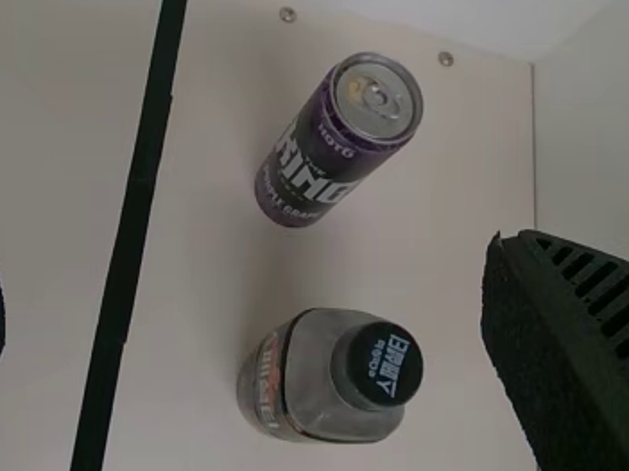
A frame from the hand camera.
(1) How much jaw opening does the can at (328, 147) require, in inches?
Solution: Roughly 2.1 inches.
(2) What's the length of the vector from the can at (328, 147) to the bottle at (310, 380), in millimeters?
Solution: Roughly 126 millimeters.
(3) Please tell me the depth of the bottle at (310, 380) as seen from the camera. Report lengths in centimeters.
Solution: Roughly 33.9 centimeters.
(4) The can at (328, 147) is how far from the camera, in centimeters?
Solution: Roughly 38.7 centimeters.
